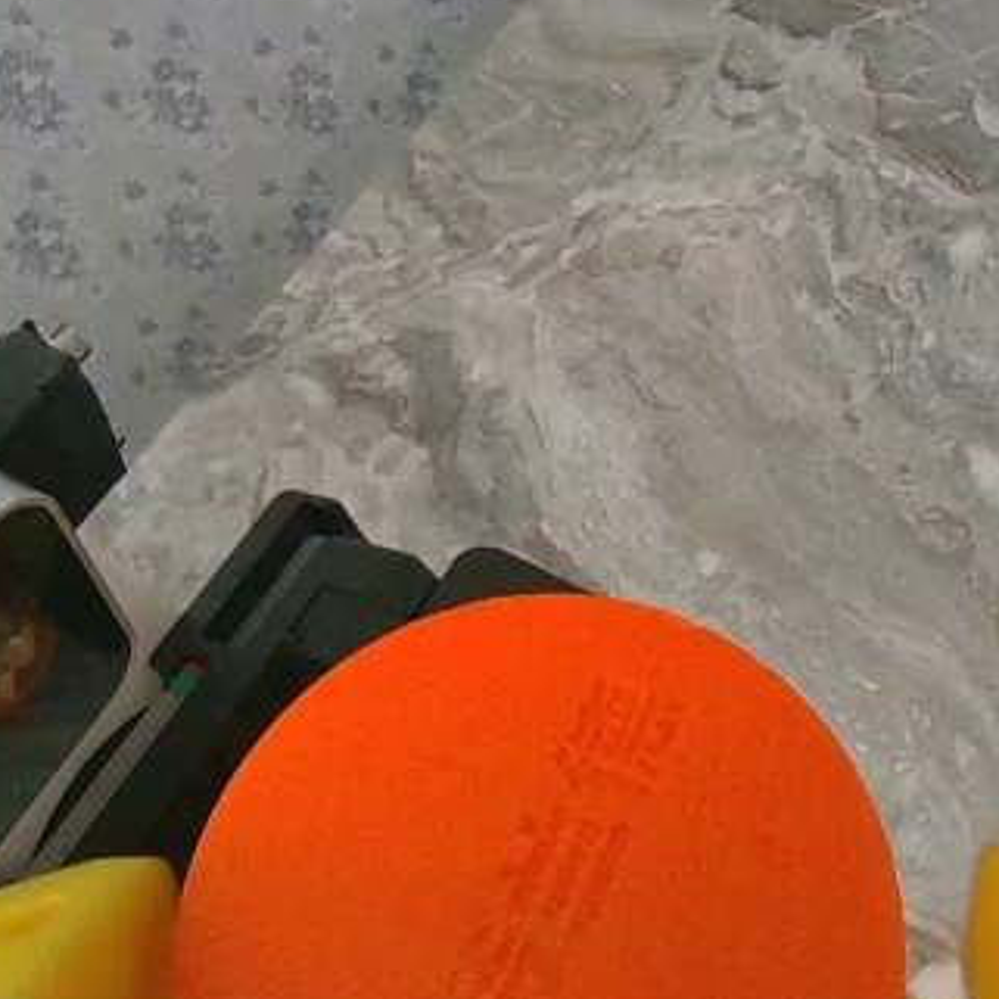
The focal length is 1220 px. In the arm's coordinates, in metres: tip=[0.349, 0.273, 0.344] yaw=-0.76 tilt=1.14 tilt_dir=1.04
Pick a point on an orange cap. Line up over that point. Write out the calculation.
Orange cap: at (539, 922)
Where the gripper would land: (575, 909)
Offset right in the image ≈ 0.004 m
Offset up in the image ≈ -0.004 m
Image right, in the arm's axes = (cos(yaw), sin(yaw)) = (cos(-0.76), sin(-0.76)) = (0.725, -0.689)
Image up, in the arm's axes = (-sin(yaw), cos(yaw)) = (0.689, 0.725)
Move = offset right * image right + offset up * image up = 0.004 * (0.725, -0.689) + (-0.004) * (0.689, 0.725) = (0.000, -0.006) m
Goal = tip + move = (0.349, 0.273) + (0.000, -0.006) = (0.349, 0.267) m
Length of the move = sqrt(0.000^2 + (-0.006)^2) = 0.006 m
Lined up to begin with (within 0.02 m)? 0.006 < 0.02, so yes
